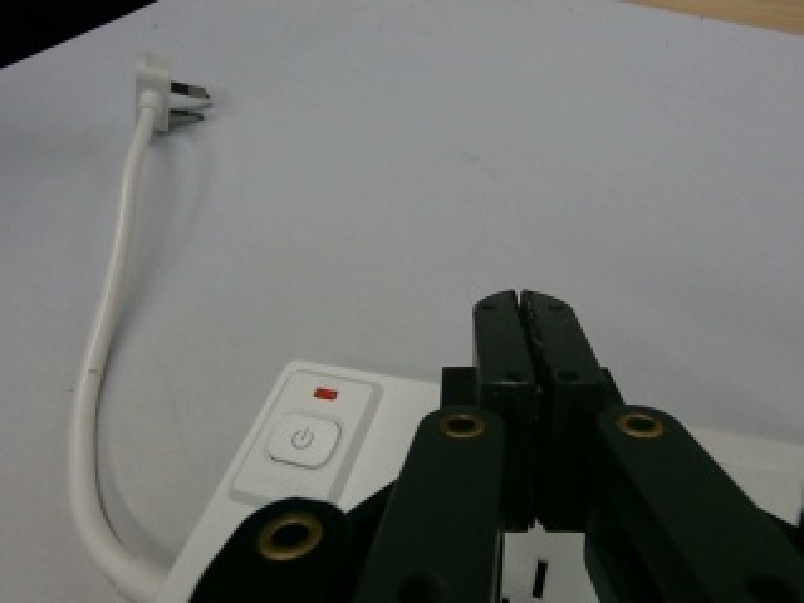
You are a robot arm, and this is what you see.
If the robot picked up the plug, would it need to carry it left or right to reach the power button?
right
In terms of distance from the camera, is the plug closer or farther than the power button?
farther
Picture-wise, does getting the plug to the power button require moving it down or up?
down
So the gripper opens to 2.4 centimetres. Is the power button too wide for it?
No.
